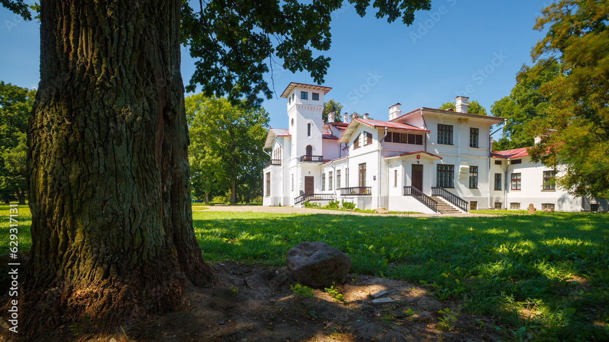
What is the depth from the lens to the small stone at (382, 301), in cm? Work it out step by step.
Edges: (371, 301), (395, 301)
True size parallel to the image plane ≈ 23.6 cm
Apparent size = 395 − 371 = 24 px
Focal length ≈ 290 px
Depth = focal length × true size ÷ apparent size = 290 × 23.6 ÷ 24 = 285.2 cm
